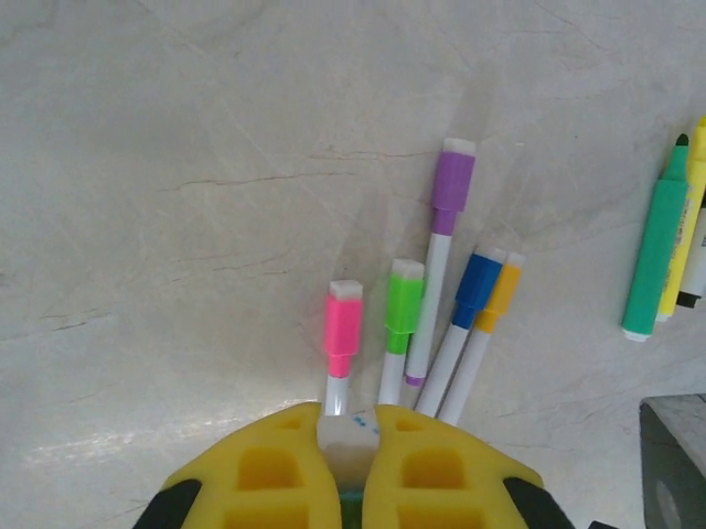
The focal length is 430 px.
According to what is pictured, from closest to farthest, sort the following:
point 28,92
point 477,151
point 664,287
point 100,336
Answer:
point 28,92 → point 100,336 → point 477,151 → point 664,287

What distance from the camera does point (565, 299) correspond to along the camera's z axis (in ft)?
0.803

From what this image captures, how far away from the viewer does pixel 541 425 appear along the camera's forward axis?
26.4 cm

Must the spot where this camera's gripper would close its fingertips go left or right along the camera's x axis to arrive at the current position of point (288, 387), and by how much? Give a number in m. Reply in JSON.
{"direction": "left", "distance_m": 0.026}

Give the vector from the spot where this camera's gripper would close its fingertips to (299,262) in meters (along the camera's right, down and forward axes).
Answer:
(-0.020, -0.036, 0.080)

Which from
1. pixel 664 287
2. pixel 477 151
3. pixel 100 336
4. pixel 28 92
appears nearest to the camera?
pixel 28 92

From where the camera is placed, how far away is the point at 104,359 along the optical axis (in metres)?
0.151

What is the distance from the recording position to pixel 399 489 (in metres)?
0.061

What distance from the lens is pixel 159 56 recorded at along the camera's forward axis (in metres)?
0.136

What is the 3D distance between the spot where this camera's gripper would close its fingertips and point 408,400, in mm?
128

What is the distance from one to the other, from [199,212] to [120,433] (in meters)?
0.088

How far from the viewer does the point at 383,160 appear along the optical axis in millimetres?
177

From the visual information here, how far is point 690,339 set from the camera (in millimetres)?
314

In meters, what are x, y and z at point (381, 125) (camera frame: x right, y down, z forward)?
(0.014, -0.056, 0.173)

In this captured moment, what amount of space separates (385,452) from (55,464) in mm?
143

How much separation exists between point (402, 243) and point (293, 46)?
0.089 metres

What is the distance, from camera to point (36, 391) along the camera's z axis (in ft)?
0.474

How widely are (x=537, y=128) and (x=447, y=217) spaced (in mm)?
70

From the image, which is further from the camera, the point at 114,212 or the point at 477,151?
the point at 477,151

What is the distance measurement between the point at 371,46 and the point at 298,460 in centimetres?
14.9

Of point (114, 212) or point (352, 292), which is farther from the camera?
point (352, 292)

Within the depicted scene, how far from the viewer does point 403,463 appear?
2.73 inches

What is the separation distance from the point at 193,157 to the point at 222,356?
0.076 m

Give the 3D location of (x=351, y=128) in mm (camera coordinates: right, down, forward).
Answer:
(2, -53, 168)

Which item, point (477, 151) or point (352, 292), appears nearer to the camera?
point (352, 292)

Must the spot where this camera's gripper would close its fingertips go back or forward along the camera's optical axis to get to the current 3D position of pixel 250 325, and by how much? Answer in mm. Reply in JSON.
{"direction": "forward", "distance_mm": 78}

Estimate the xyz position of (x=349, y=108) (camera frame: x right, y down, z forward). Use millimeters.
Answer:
(1, -60, 166)
